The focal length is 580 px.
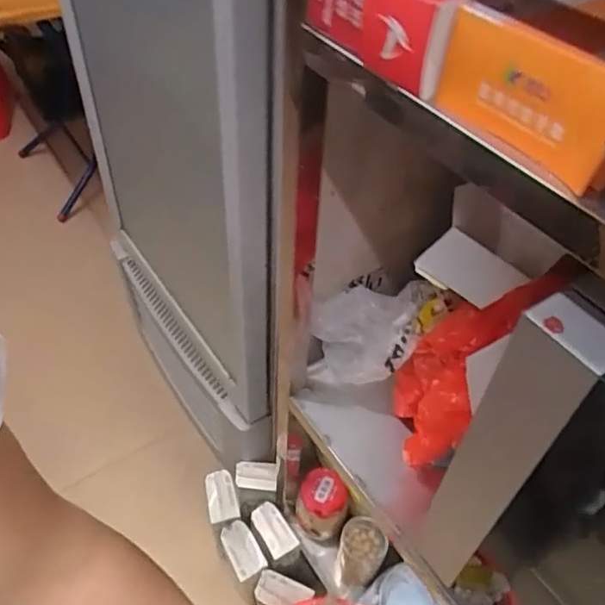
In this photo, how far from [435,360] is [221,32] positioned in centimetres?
46.3

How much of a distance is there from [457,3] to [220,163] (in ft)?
1.823

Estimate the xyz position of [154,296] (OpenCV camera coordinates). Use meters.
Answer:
(-0.342, -0.015, 1.336)

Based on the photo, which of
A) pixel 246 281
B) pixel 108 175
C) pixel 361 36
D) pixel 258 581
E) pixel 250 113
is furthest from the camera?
pixel 108 175

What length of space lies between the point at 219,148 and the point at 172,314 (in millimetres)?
524

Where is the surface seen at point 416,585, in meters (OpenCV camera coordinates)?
(0.185, 0.459, 0.940)

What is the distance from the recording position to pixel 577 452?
63.4cm

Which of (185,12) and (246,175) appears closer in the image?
(185,12)

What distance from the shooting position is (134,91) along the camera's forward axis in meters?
1.036

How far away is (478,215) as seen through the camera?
0.770 m

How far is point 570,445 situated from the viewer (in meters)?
0.636

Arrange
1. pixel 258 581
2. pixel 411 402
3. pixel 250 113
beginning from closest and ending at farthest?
pixel 250 113 < pixel 411 402 < pixel 258 581

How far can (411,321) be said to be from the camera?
2.421 feet

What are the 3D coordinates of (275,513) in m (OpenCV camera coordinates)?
(-0.053, 0.414, 1.138)

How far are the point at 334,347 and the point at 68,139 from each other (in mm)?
1773

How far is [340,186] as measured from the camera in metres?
0.825

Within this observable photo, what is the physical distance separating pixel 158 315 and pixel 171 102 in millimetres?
547

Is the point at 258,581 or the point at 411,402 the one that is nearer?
the point at 411,402

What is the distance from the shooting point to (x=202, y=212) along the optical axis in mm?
993

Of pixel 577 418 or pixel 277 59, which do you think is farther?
pixel 577 418

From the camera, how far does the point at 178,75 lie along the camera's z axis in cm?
85.2

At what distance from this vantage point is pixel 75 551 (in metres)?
0.349

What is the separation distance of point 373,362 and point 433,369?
0.259 ft
